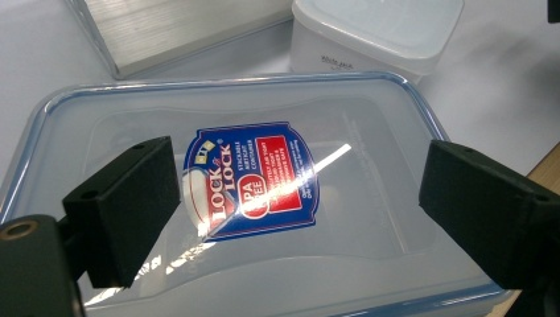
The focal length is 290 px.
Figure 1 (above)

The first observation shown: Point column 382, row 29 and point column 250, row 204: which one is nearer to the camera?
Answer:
point column 250, row 204
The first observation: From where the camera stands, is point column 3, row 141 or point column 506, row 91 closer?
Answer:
point column 3, row 141
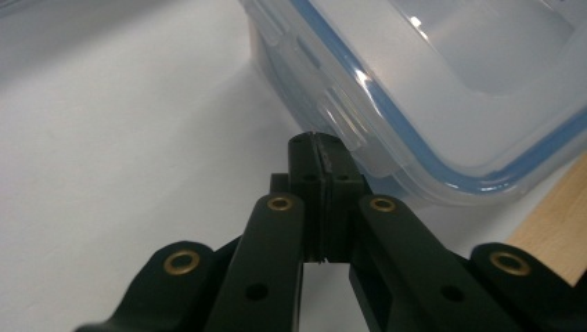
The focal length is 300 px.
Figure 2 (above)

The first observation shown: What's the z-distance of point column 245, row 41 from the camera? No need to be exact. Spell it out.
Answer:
twenty-seven centimetres
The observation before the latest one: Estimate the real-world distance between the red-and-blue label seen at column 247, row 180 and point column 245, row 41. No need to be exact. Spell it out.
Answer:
twenty centimetres
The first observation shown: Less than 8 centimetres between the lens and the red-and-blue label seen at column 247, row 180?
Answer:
no
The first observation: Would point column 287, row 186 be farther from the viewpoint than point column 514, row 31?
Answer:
no
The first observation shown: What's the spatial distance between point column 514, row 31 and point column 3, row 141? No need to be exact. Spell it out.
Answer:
fifty centimetres
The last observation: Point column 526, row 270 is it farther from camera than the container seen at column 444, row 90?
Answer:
no
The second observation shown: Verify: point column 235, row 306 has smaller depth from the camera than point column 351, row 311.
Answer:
yes
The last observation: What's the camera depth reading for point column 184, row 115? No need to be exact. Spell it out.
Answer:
fifteen centimetres
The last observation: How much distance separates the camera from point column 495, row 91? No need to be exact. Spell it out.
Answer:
seventeen centimetres
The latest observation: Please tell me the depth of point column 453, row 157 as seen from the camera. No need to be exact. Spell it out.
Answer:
fifteen centimetres
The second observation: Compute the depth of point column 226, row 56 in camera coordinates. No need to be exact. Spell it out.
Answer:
sixteen centimetres
